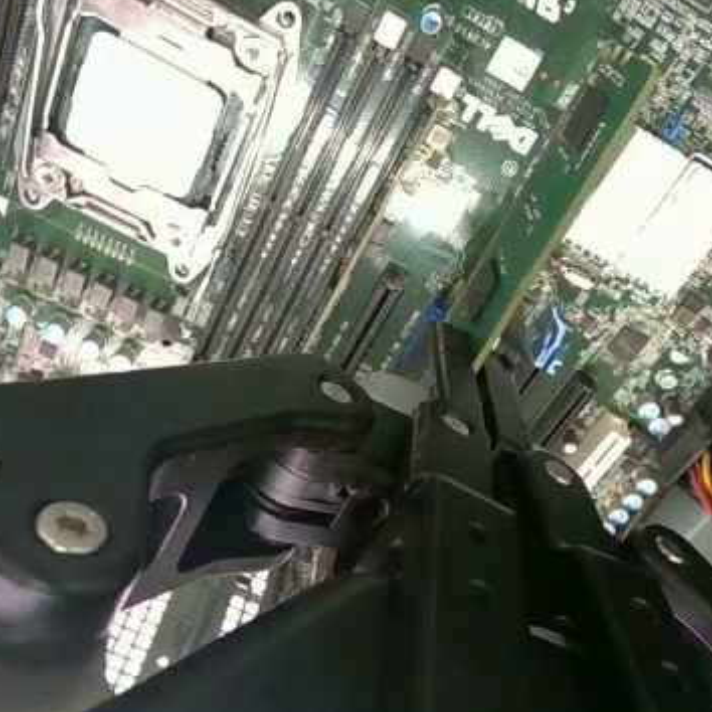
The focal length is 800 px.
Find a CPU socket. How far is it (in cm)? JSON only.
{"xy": [155, 87], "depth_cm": 24.5}
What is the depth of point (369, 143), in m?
0.256
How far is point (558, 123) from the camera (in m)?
0.249
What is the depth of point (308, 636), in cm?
7.9
